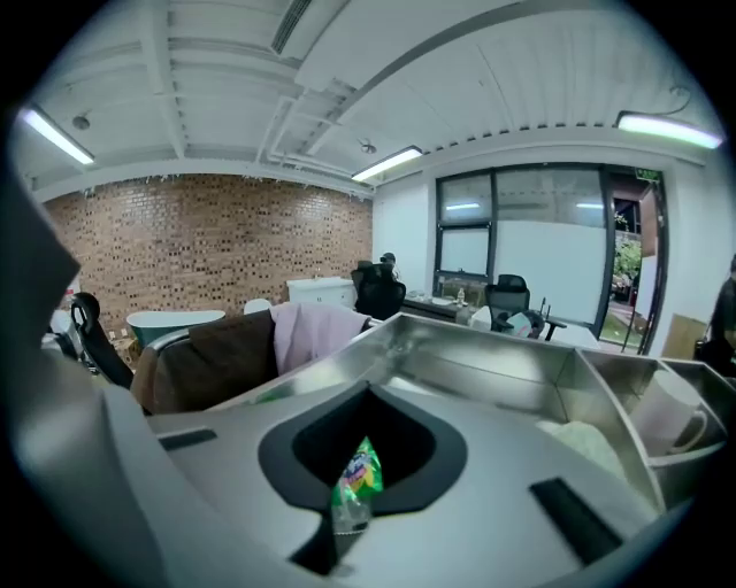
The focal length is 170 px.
Calculate the distance from pixel (x=345, y=264) to pixel (x=238, y=173).
A. 2.44 m
B. 1.37 m
C. 4.35 m
D. 7.75 m
Answer: A
distance from camera to pixel (x=238, y=173)?
A. 3.11 m
B. 1.93 m
Answer: B
For the log: distance between pixel (x=239, y=330) and pixel (x=372, y=137)?
A. 3.98 m
B. 5.64 m
C. 2.81 m
Answer: C
Ranking pixel (x=396, y=153) and pixel (x=432, y=224) by distance from the camera, which comes out farther?
A. pixel (x=396, y=153)
B. pixel (x=432, y=224)
Answer: B
Please estimate how far pixel (x=432, y=224) lies from pixel (x=390, y=301).
A. 1.02 m
B. 3.89 m
C. 1.99 m
Answer: C
